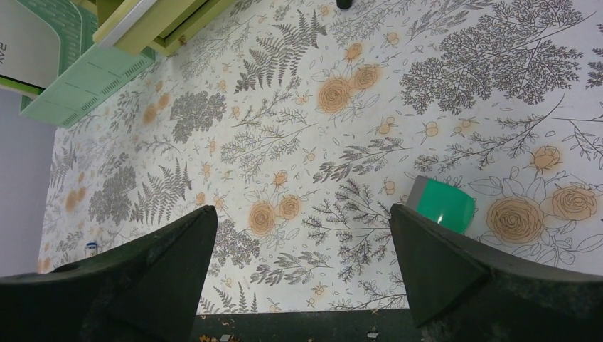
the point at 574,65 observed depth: 25.0 cm
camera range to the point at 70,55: 64.4 cm
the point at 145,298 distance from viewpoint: 8.4 cm
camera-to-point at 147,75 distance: 58.2 cm
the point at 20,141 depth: 75.5 cm
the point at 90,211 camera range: 59.1 cm
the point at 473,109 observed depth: 28.3 cm
